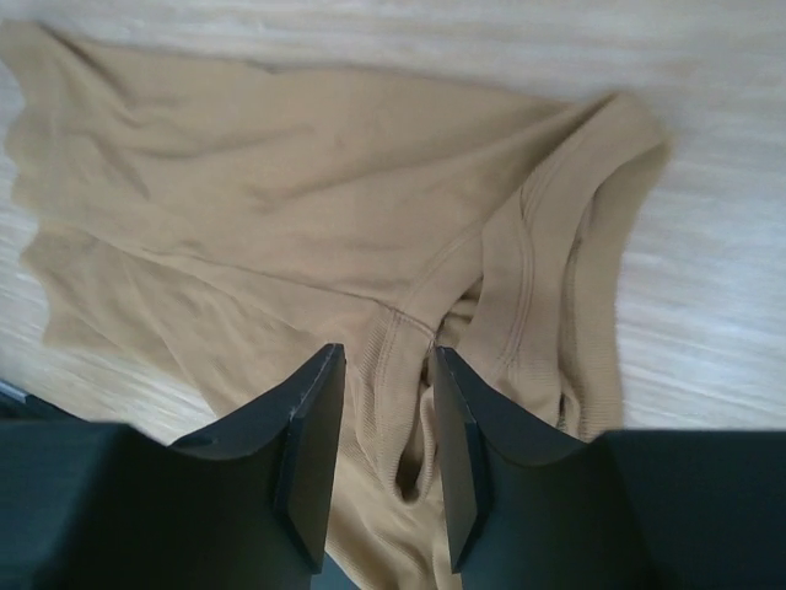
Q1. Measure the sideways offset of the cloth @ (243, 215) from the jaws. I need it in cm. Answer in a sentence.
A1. The side-to-side move that centers the gripper on the cloth @ (243, 215) is 9.1 cm to the left.

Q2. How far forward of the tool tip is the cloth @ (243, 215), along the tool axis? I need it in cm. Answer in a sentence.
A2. The axial distance from the jaws to the cloth @ (243, 215) is 14.4 cm.

